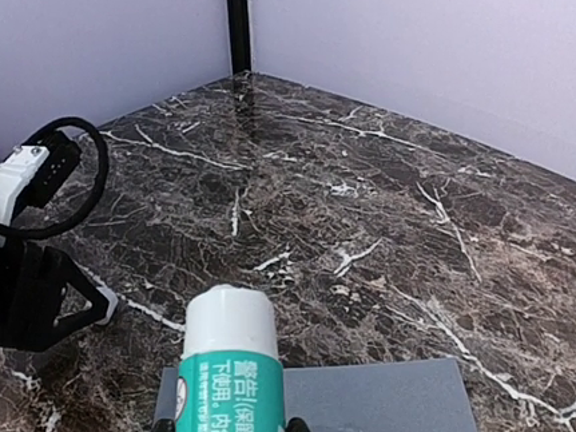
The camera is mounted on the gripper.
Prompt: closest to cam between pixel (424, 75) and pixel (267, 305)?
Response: pixel (267, 305)

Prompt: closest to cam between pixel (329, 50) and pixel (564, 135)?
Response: pixel (564, 135)

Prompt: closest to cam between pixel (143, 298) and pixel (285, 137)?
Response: pixel (143, 298)

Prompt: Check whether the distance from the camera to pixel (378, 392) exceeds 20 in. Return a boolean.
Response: false

